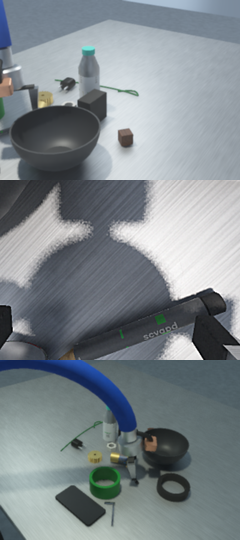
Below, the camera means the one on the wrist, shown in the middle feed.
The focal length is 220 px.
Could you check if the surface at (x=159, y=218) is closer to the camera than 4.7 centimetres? No
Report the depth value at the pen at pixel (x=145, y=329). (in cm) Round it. Approximately 11 centimetres
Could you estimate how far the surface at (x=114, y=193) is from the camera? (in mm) Approximately 110 millimetres
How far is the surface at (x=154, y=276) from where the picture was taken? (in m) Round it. Approximately 0.12 metres
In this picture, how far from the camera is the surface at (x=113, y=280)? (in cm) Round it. Approximately 12 centimetres
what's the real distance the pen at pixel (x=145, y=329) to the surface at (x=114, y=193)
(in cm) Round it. Approximately 7 centimetres
